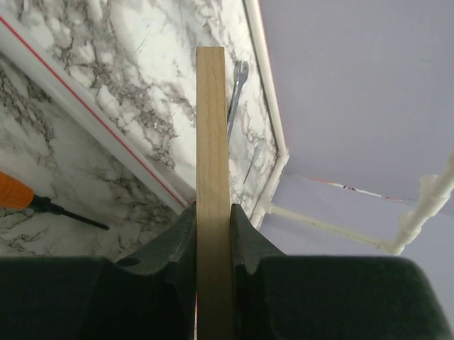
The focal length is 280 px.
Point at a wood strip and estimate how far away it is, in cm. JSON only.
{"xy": [215, 282], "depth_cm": 11.5}
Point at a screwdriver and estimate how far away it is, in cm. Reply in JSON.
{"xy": [16, 195], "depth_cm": 23.5}
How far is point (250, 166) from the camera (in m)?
0.741
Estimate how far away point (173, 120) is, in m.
0.424
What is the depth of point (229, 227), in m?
0.117
